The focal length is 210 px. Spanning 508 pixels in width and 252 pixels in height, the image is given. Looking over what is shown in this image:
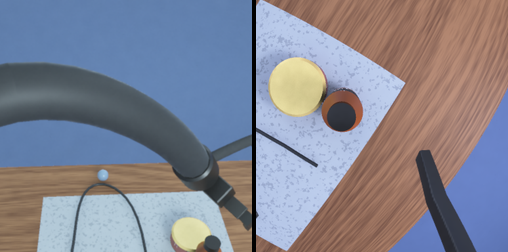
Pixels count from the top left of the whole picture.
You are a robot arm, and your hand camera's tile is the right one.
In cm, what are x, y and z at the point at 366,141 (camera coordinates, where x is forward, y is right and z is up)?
(34.0, -2.4, -2.4)

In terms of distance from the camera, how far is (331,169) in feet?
1.123

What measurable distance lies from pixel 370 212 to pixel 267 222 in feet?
0.676

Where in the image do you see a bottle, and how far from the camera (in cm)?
[342,110], 21.4 cm

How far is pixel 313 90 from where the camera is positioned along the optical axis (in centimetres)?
27.5

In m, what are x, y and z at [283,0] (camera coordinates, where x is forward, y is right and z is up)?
(0.267, -0.147, 0.199)

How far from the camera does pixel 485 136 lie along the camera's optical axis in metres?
1.186

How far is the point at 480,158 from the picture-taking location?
121.5cm

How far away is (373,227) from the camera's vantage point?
0.385 meters

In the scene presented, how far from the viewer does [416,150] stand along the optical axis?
1.175ft

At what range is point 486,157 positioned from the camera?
122.1 centimetres

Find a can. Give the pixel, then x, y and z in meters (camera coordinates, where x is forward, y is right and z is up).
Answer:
[297, 87], at (0.270, -0.114, 0.053)

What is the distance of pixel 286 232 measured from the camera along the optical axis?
361mm
